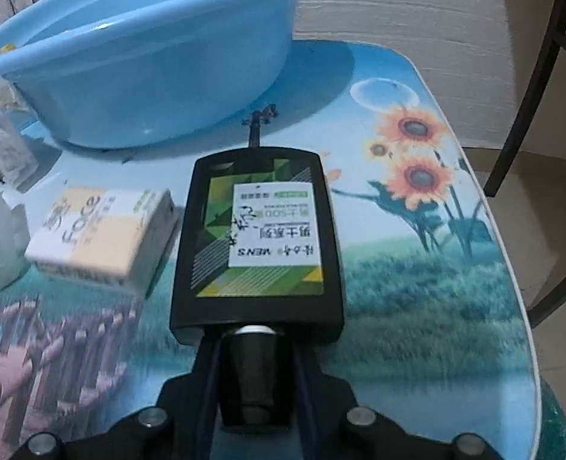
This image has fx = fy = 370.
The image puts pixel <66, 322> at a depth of fourteen centimetres.
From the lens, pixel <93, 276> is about fourteen centimetres away.
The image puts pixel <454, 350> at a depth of thirteen centimetres.
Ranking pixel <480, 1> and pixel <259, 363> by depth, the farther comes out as pixel <480, 1>.
